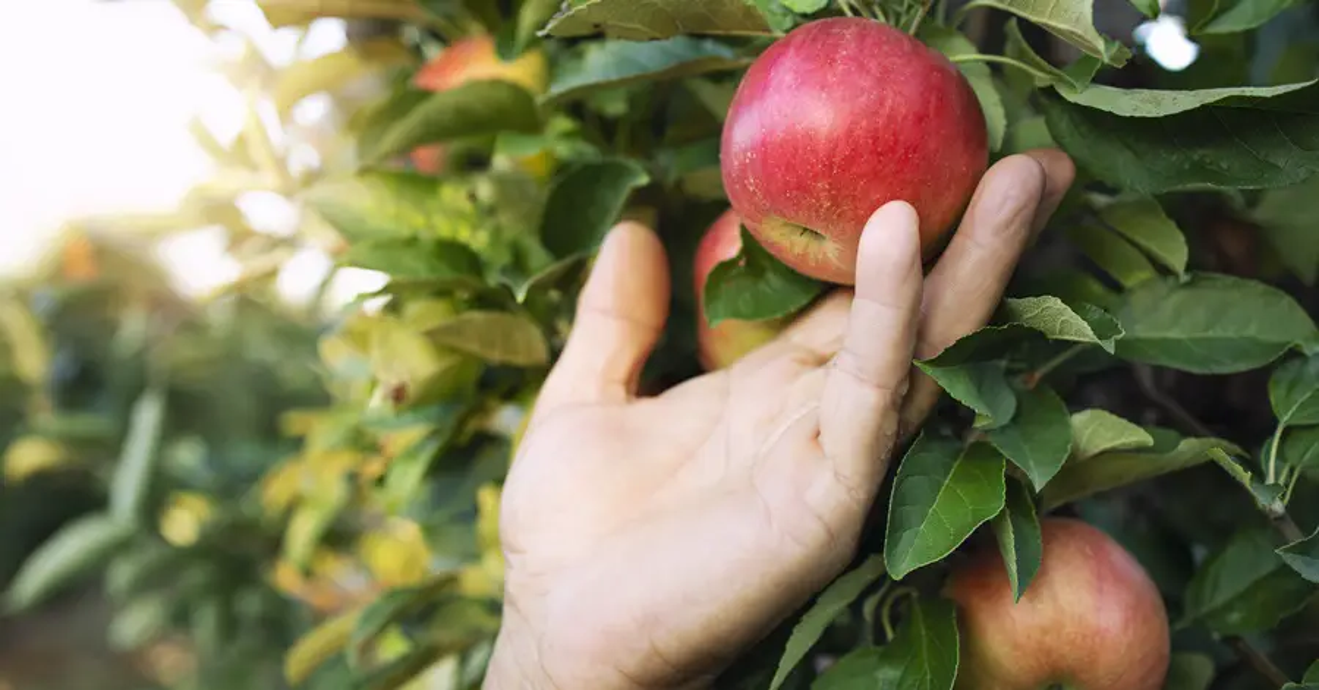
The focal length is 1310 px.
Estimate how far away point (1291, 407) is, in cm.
38.8
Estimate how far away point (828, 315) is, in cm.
40.1
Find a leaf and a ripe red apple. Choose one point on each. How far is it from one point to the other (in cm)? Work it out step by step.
Leaf: at (641, 63), depth ~ 41.5 cm
Ripe red apple: at (849, 141), depth ~ 34.0 cm
Difference in the image plane ~ 6.6 cm
Depth difference = 41.5 - 34.0 = 7.5 cm
Total distance = sqrt(difference in the image plane**2 + depth difference**2) = sqrt(6.6**2 + 7.5**2) = 10.0 cm
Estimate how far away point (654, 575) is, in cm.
38.9
